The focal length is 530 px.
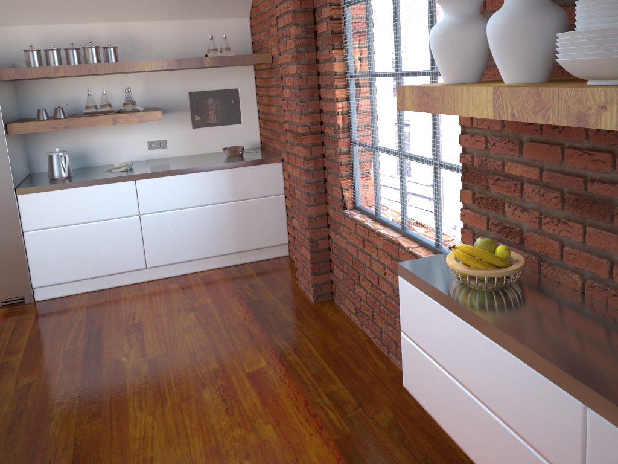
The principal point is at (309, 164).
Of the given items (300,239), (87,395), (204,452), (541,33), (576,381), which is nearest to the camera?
(576,381)

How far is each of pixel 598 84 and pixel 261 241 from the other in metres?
3.63

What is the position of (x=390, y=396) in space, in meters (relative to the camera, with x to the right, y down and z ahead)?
(0.39, 1.10, 2.53)

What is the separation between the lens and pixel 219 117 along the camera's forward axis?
4.90 m

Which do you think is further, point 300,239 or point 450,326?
point 300,239

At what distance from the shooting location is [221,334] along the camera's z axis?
3.25 m

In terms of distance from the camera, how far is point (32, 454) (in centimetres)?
230

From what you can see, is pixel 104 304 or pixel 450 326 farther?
pixel 104 304

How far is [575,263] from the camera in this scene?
1.54 m

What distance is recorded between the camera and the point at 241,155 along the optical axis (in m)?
4.62

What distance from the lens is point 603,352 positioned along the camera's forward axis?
3.99 ft

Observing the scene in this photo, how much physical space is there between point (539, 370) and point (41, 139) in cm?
430

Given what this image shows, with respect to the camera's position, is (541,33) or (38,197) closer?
(541,33)

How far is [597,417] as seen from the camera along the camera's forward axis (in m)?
1.08

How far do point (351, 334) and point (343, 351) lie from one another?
0.20 meters

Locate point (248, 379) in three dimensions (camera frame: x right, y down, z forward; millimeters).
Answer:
(-311, 1108, 2753)

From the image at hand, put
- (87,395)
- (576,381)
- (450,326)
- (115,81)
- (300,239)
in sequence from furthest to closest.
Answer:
1. (115,81)
2. (300,239)
3. (87,395)
4. (450,326)
5. (576,381)

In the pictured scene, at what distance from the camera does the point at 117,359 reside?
10.00 feet

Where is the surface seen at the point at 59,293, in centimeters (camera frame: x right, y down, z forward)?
(-188, 96, 400)

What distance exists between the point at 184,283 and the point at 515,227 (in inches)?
116

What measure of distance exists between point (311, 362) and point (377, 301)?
49 cm

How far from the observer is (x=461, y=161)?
6.56ft

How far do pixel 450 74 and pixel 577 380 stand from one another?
0.87 meters
